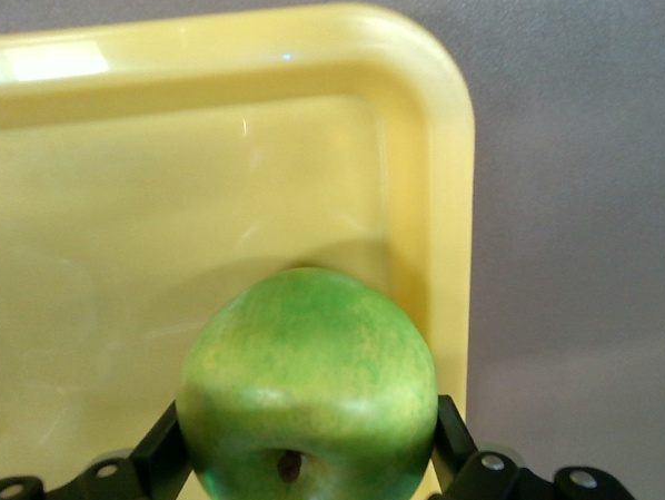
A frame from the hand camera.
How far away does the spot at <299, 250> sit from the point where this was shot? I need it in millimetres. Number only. 163
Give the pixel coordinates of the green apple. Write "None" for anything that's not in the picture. <309, 389>
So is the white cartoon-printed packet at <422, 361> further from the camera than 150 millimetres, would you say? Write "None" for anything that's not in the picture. None
